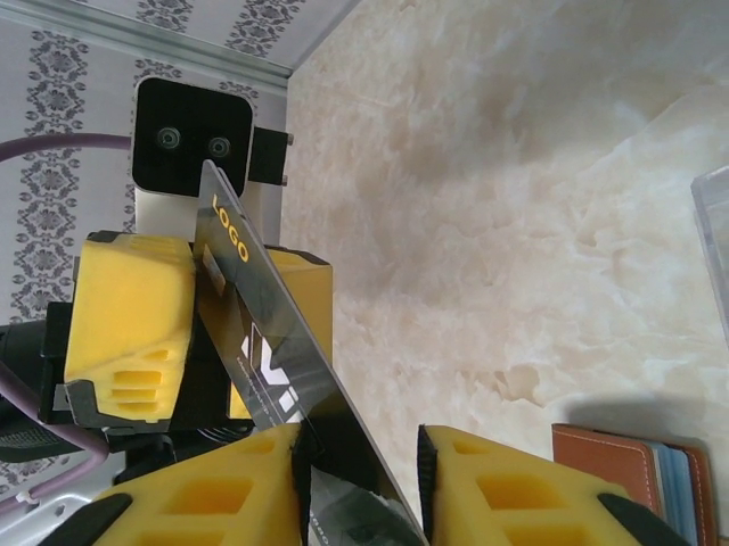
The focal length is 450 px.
Please estimate how far the surface at (597, 309) lies from the surface at (702, 300). Reply in plain English.
=> The Euclidean distance from the surface at (597, 309) to the surface at (702, 300) measures 5.6 centimetres.
Could you check which is nearer to the camera, the surface at (62, 251) or the surface at (597, 309)? Reply in plain English.
=> Of the surface at (597, 309) and the surface at (62, 251), the one nearer the lens is the surface at (597, 309).
What's the camera depth reading for the surface at (665, 218)? Reply in plain English.
=> The surface at (665, 218) appears at a camera distance of 23.7 centimetres.
Guess how far the surface at (702, 300) is from the lens. Reply in plain English.
=> In camera coordinates, the surface at (702, 300) has a depth of 22.1 centimetres.
What's the depth to the surface at (55, 437)? Reply in plain English.
=> From the lens, the surface at (55, 437) is about 22.7 centimetres away.
In this picture, how far from the camera is the surface at (426, 155)? Reply in plain English.
=> The picture puts the surface at (426, 155) at a depth of 42.4 centimetres.
